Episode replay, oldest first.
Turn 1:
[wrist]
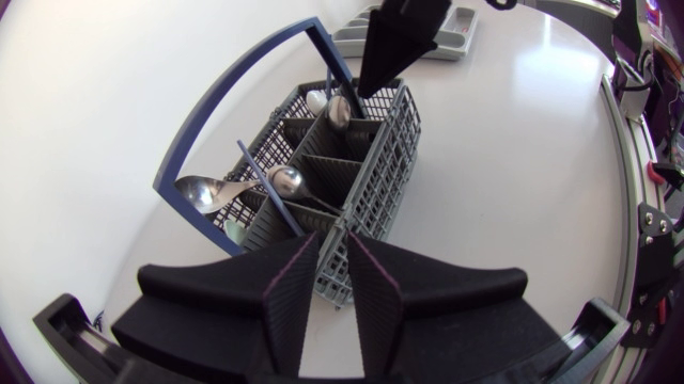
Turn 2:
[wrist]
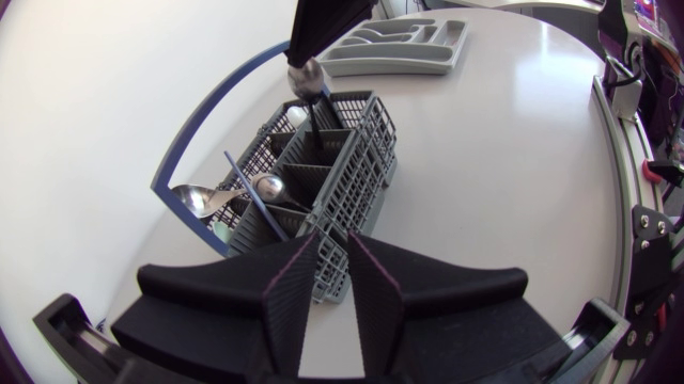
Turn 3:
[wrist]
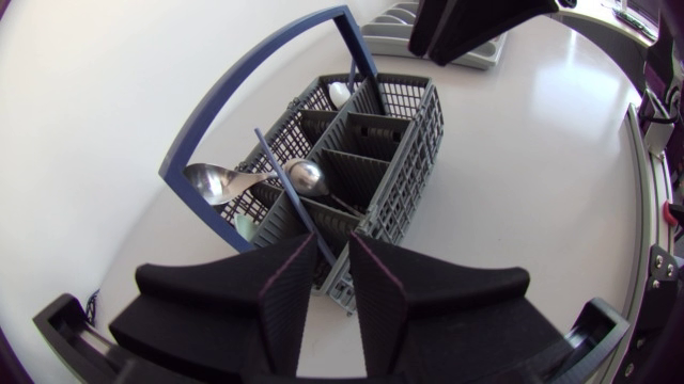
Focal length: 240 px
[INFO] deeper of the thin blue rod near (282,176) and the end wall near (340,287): The thin blue rod.
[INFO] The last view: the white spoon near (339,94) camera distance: 9 inches.
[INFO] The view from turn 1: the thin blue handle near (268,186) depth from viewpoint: 8 inches.
